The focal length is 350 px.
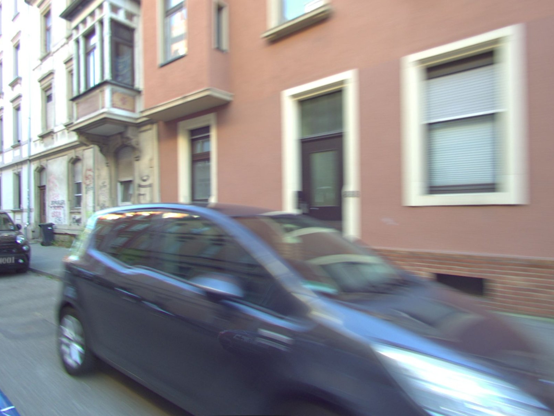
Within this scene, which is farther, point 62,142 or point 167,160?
point 62,142

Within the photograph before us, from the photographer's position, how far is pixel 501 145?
5.02 meters

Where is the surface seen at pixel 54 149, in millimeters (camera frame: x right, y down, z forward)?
(-9139, -2328, 13583)

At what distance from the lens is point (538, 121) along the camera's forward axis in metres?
4.52

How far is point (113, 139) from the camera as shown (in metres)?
10.7

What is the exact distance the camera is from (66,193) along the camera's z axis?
43.7ft

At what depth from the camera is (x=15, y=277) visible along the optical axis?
8067 millimetres

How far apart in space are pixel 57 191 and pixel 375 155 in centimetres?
1352

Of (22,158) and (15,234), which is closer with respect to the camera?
(15,234)

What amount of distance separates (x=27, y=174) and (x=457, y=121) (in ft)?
60.2

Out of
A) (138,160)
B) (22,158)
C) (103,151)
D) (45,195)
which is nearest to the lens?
(138,160)

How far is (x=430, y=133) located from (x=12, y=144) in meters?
20.8

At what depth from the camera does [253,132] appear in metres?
7.37

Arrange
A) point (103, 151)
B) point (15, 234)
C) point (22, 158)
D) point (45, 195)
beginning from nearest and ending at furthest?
point (15, 234) < point (103, 151) < point (45, 195) < point (22, 158)

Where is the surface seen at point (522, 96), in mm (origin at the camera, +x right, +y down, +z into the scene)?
(3094, -1370, 4588)

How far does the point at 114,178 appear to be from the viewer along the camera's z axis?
35.8ft

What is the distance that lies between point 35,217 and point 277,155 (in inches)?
564

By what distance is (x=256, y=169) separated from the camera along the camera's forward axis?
23.7ft

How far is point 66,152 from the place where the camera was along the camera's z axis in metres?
13.2

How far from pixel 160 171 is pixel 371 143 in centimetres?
596

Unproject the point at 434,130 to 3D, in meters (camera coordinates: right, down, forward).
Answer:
(2.41, -1.16, 5.48)

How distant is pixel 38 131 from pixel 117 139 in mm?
7851

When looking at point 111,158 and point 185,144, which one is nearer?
point 185,144
